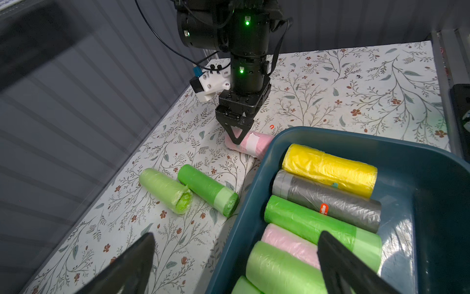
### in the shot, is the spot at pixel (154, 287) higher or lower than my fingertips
In the shot, the spot at pixel (154, 287) appears lower than the fingertips.

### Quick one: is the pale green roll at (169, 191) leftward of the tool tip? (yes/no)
Yes.

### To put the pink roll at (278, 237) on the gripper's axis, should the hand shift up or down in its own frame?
In the gripper frame, the vertical direction toward the pink roll at (278, 237) is down.

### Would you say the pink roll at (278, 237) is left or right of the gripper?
Hmm, right.

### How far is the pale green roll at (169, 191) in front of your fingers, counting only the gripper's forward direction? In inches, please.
Close to 7.9 in.

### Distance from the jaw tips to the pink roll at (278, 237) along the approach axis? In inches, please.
Still 3.5 in.

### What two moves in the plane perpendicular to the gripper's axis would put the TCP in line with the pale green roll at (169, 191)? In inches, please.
Move the gripper 5.3 in left and 5.6 in down.

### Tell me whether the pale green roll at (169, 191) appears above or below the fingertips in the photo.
The pale green roll at (169, 191) appears above the fingertips in the photo.

